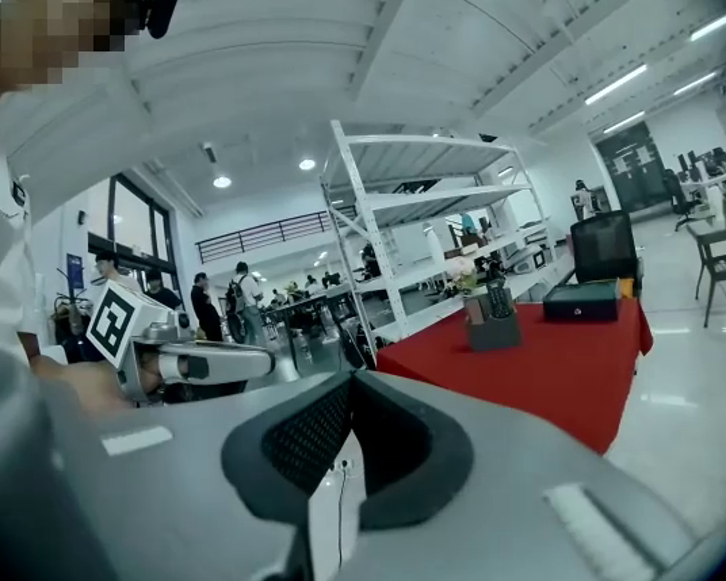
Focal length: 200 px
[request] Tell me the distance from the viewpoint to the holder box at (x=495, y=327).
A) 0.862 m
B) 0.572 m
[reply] B
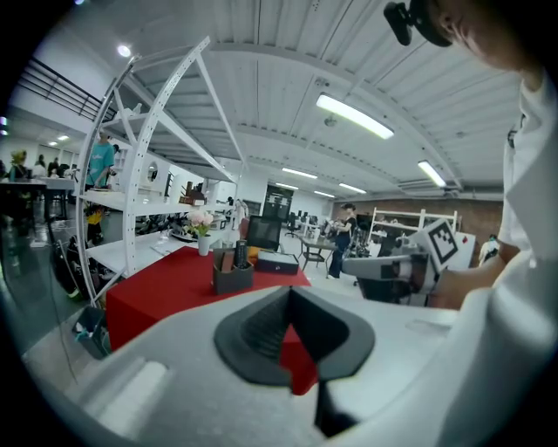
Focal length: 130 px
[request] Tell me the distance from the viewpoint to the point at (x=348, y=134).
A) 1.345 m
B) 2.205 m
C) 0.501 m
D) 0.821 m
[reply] B
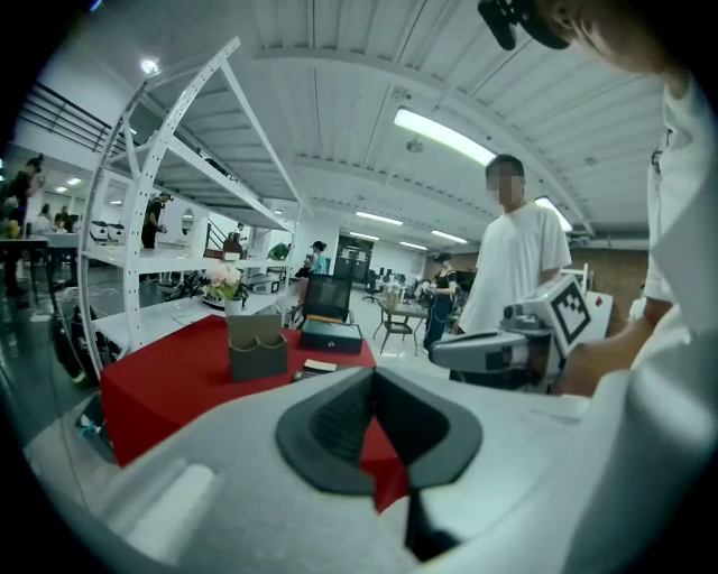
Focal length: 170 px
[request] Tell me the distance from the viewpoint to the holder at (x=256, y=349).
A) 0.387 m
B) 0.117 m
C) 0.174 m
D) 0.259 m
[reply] A
